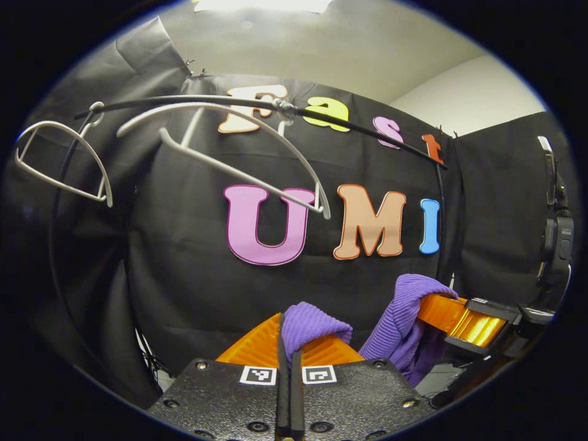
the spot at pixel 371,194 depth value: 66.2cm
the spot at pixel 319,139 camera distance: 67.1cm
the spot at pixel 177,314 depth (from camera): 47.3cm
